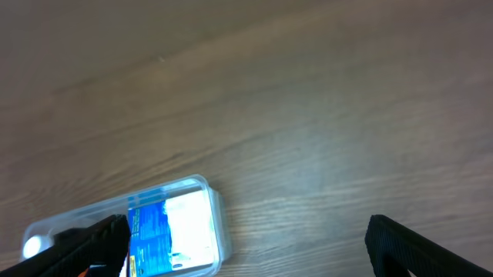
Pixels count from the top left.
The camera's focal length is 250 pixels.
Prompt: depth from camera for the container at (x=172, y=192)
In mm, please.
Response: 408

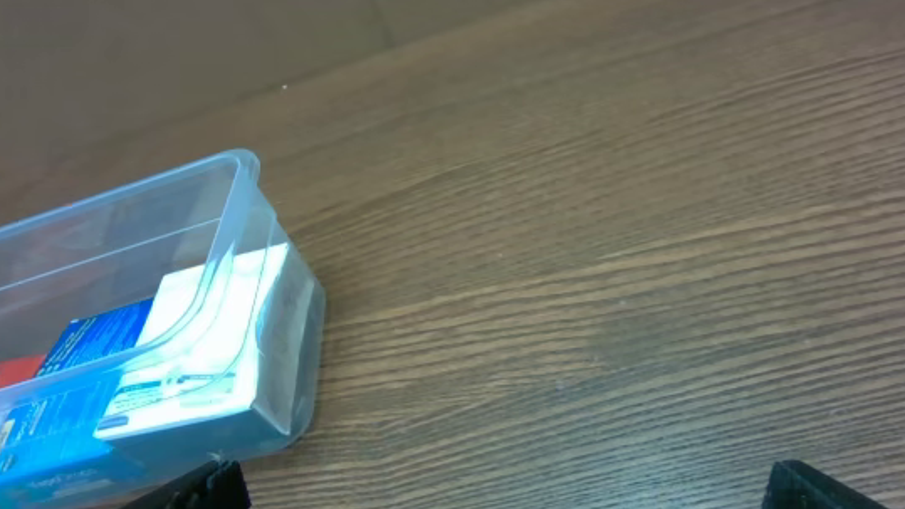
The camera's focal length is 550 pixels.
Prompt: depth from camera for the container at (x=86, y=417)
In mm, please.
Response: 271

